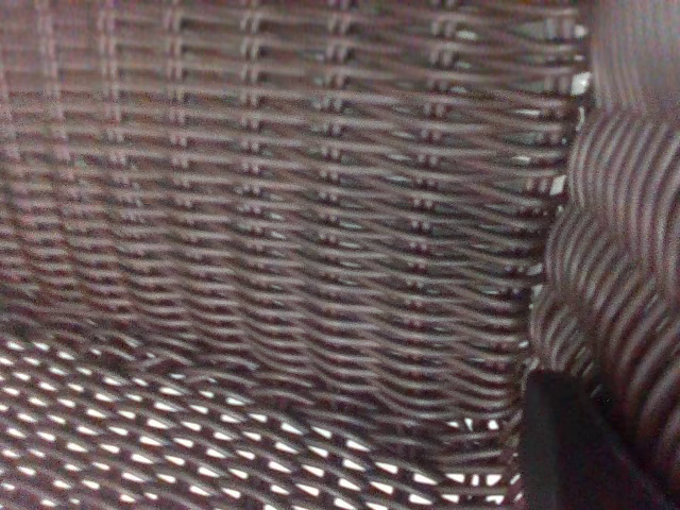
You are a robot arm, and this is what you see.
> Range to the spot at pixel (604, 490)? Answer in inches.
3.4 inches
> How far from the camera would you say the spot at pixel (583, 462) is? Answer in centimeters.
9.2 centimeters
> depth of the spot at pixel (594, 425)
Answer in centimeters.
10.2 centimeters
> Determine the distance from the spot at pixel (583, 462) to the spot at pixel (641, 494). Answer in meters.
0.009 meters
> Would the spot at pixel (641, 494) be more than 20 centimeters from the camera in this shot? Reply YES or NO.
NO
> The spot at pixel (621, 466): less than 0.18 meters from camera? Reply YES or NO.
YES
